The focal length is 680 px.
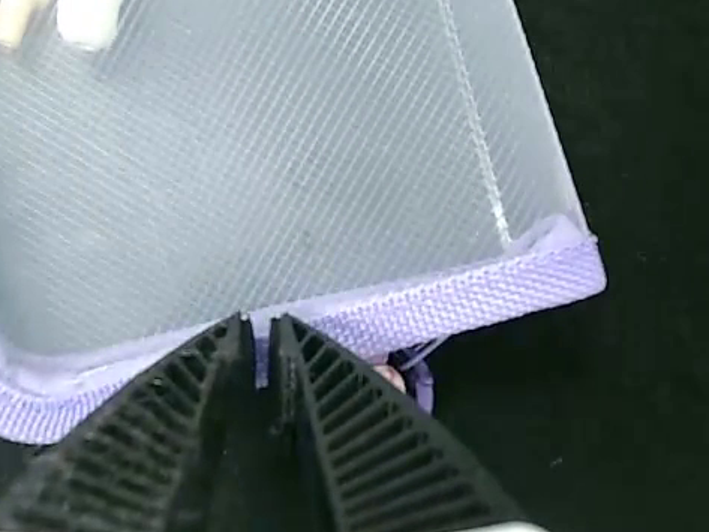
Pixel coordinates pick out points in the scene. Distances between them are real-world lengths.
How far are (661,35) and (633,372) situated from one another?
9.1cm

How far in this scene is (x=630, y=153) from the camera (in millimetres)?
188

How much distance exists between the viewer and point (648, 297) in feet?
0.610

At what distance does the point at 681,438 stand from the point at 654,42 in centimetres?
10.5

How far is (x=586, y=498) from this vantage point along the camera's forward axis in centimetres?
18.1

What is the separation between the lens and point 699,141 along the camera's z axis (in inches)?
7.48

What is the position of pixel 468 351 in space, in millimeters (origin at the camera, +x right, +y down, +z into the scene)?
(29, 22, 178)

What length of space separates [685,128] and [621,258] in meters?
0.040

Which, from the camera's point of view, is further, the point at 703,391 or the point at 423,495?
the point at 703,391

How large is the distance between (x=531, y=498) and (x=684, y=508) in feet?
0.134

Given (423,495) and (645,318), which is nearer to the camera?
(423,495)

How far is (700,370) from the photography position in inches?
7.35

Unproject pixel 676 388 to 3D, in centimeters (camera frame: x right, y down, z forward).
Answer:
(8.4, 3.2, 18.6)

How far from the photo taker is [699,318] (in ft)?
0.614

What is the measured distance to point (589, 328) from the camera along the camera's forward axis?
0.183 metres

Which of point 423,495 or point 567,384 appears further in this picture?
point 567,384

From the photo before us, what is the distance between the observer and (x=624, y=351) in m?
0.184
